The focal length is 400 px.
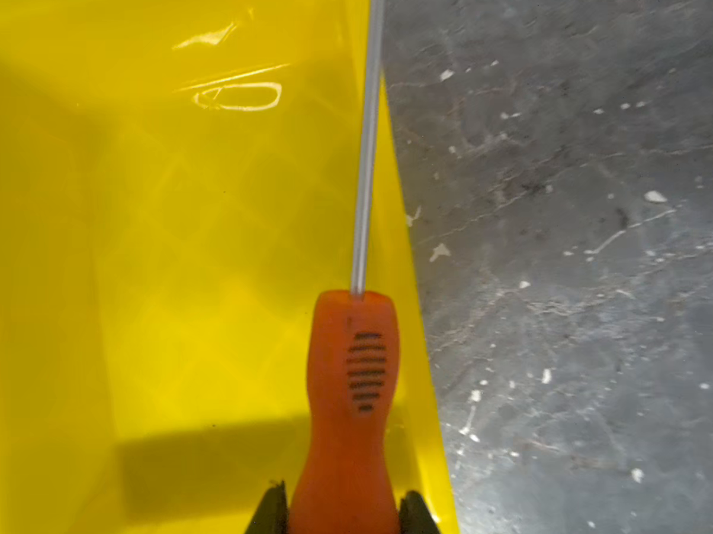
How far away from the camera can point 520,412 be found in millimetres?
205

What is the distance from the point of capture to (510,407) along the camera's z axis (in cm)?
20.5

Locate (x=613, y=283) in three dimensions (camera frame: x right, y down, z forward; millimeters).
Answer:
(131, 8, 206)

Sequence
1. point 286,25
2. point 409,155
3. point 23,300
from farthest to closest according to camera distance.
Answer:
point 409,155
point 286,25
point 23,300

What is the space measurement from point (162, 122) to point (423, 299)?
0.555 feet

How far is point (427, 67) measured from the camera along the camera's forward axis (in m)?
0.219

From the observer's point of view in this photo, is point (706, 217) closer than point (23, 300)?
No

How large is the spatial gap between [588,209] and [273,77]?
0.585 feet

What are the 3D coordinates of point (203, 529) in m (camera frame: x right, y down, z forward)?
(-0.077, 0.124, 0.195)

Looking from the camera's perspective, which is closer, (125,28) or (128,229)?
(125,28)

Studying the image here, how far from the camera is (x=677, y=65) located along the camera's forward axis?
0.692 feet

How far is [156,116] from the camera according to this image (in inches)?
8.66

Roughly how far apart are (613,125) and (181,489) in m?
0.289

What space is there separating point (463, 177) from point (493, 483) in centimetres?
15.0

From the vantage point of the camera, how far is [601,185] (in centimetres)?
20.9

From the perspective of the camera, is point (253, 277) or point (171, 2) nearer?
point (171, 2)

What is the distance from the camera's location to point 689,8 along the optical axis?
212 millimetres

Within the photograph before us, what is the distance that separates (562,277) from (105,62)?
24.8 cm

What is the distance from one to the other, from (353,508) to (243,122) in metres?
0.195

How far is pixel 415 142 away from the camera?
0.217 metres

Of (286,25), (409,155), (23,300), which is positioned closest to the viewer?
(23,300)

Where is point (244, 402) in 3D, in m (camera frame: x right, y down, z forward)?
(-0.060, 0.068, 0.208)

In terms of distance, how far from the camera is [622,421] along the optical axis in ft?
0.660
